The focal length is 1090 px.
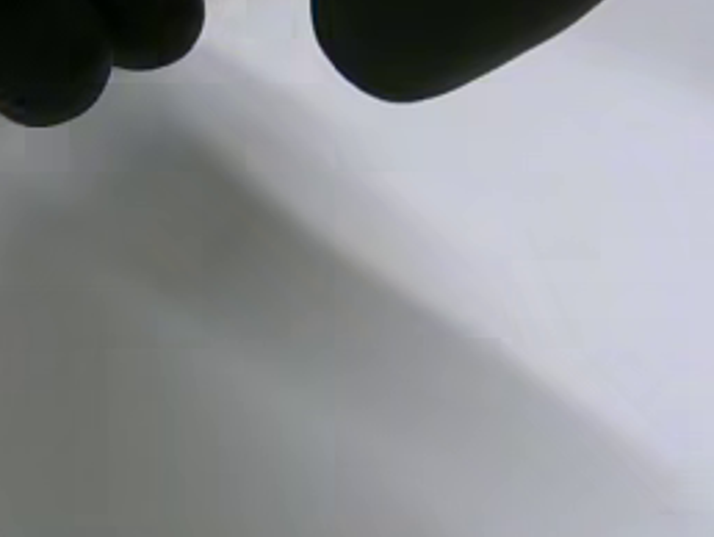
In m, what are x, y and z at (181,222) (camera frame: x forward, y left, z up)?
(0.320, 0.052, 0.013)

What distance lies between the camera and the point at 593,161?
0.33 metres

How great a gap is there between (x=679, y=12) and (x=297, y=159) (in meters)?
0.13

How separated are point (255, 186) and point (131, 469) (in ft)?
0.29

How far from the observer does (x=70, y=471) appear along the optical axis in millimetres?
289

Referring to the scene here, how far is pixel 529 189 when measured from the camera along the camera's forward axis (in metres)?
0.32

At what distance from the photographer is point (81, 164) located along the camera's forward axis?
32.8 centimetres

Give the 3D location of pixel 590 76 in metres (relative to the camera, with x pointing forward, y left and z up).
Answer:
(0.339, -0.069, 0.059)

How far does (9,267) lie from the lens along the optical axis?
0.31 meters

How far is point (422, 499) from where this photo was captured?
28.7 cm

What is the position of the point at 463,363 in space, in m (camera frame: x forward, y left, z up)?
(0.300, -0.027, -0.024)

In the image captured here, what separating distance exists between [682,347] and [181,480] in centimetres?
13.4

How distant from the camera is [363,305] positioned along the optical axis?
1.010 feet

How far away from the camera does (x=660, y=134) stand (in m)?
0.33

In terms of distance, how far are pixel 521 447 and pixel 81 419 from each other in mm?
115

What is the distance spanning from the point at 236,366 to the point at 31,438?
0.06 m

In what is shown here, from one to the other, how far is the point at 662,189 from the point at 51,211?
0.579 feet

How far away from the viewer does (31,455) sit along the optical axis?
0.29 m
